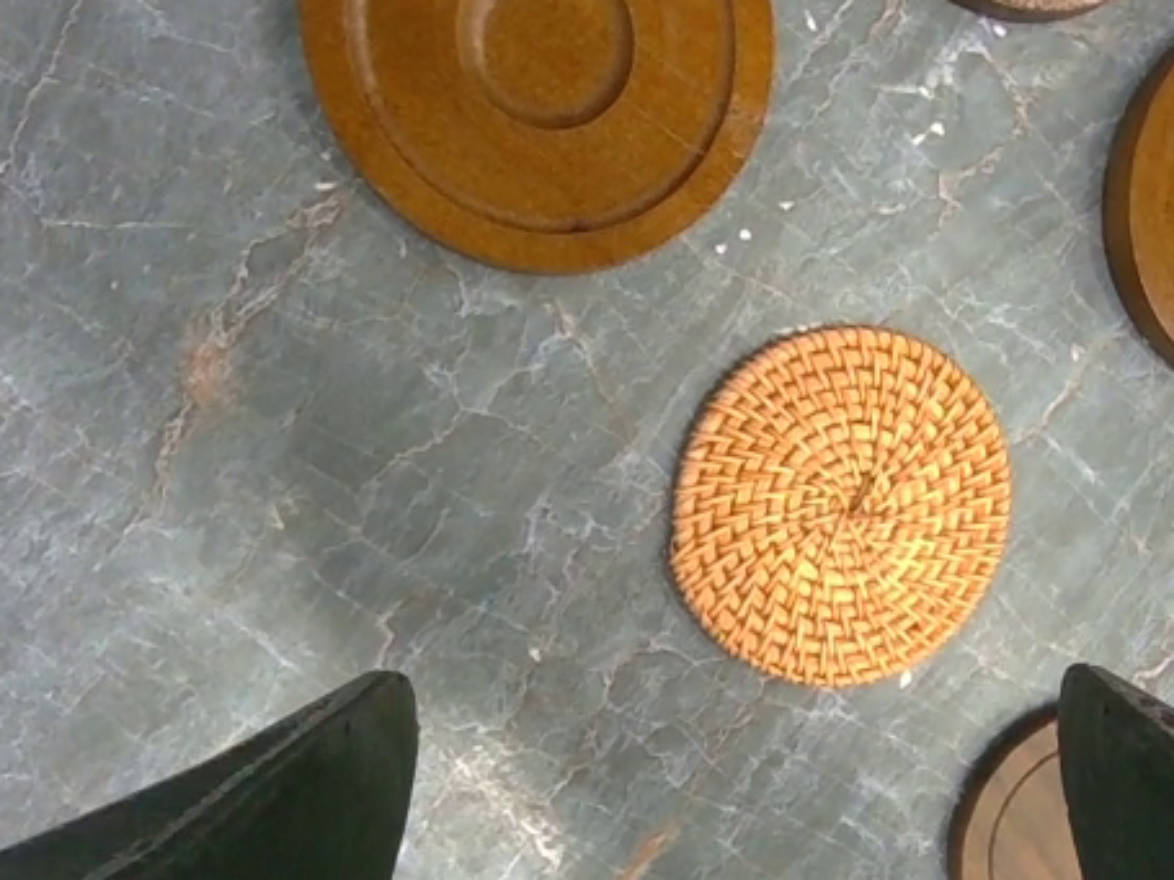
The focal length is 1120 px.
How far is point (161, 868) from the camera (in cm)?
8.4
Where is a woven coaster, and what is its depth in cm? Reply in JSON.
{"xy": [845, 460], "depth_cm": 30.1}
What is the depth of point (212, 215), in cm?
25.4
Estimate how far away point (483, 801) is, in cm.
29.7
